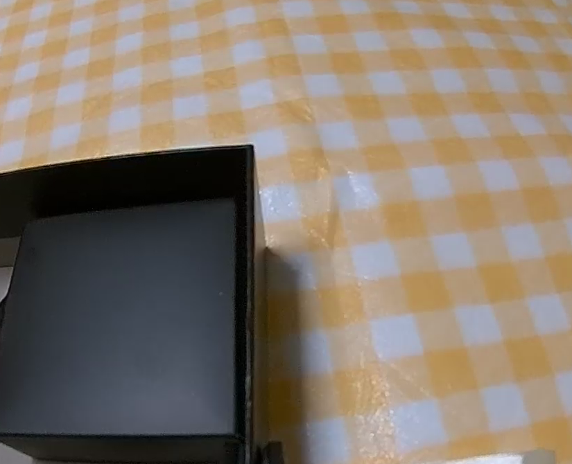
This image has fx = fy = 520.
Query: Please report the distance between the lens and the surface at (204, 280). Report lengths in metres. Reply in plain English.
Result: Looking through the camera, the surface at (204, 280) is about 0.169 m away.
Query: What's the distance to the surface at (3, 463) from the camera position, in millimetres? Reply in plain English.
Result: In this image, the depth of the surface at (3, 463) is roughly 165 mm.
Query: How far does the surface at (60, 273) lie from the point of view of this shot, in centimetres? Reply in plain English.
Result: The camera sees the surface at (60, 273) at a depth of 17.0 cm.
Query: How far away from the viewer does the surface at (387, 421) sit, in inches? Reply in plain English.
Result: Seen from the camera, the surface at (387, 421) lies at a depth of 7.6 in.
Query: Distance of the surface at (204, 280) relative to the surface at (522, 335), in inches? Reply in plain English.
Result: Taking depth into account, the surface at (522, 335) and the surface at (204, 280) are 5.7 in apart.
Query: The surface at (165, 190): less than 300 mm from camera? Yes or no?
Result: Yes
